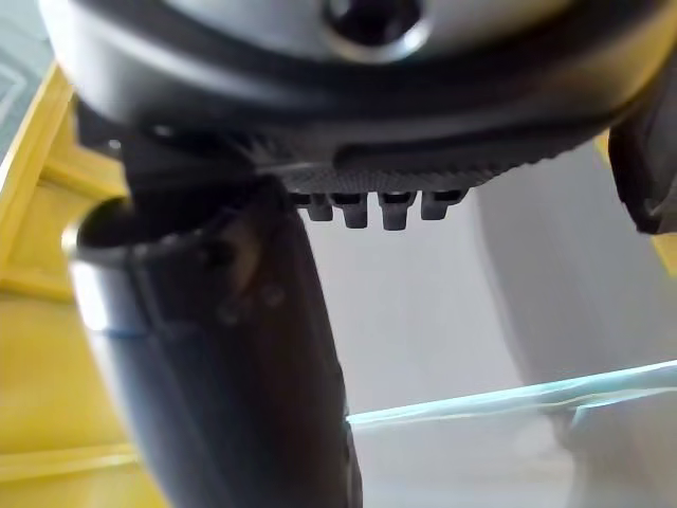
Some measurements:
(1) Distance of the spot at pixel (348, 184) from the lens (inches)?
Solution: Around 3.1 inches.
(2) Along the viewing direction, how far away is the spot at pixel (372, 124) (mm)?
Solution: Depth: 53 millimetres.
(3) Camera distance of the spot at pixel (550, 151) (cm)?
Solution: About 6.0 centimetres.
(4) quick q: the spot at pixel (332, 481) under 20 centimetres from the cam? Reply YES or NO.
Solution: YES.
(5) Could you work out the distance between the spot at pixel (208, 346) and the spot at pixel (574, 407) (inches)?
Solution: Estimated: 6.5 inches.
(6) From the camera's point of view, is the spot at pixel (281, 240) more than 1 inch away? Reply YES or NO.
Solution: YES.
